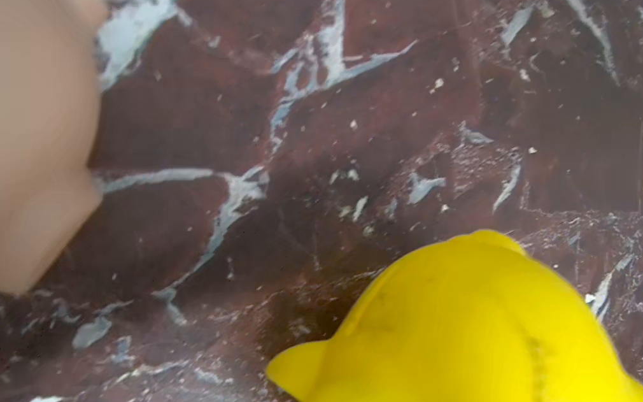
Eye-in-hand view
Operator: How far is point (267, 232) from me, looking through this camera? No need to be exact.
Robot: 18cm
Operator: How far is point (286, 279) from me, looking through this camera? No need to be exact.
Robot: 18cm
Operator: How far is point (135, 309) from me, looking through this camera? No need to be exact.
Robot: 16cm
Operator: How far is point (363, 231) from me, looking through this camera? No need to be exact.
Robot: 20cm
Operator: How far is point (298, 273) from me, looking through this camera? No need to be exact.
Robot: 18cm
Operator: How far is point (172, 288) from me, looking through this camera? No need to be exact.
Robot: 16cm
